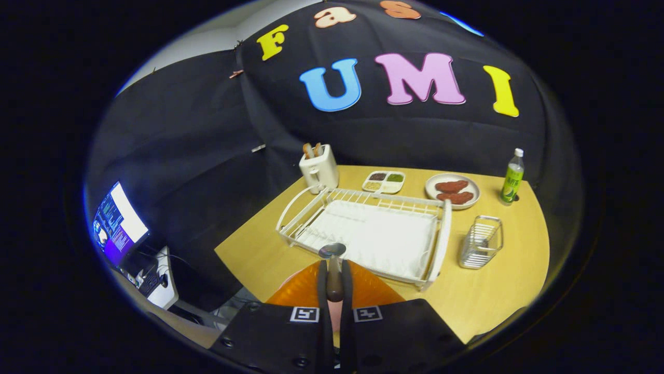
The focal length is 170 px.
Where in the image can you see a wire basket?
(481, 242)

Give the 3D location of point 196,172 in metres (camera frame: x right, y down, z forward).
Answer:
(-0.777, -0.135, 0.698)

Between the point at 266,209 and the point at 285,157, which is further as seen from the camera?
the point at 285,157

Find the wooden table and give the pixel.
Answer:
(498, 290)

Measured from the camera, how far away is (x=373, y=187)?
62.6 centimetres

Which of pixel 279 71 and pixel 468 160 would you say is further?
pixel 279 71

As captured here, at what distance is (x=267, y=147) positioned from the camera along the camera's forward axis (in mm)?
1009

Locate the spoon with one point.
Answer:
(333, 259)

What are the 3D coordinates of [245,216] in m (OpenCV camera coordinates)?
(-0.582, 0.168, 0.971)

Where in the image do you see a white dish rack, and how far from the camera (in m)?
[373, 234], 0.420 m

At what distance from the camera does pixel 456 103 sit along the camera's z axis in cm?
46.2

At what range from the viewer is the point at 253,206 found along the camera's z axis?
1.004 metres

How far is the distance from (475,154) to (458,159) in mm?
92

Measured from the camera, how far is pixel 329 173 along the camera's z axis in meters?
0.637

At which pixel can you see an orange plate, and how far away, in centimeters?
[301, 290], 8.8 centimeters

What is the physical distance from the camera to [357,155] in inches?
33.85

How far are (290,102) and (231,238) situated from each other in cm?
84.1

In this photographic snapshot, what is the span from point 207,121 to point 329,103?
0.722 m

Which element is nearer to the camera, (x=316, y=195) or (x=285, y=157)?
(x=316, y=195)

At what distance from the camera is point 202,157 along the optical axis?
712 mm

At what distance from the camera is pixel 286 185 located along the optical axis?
1136mm

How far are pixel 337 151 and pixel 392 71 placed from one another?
1.841ft
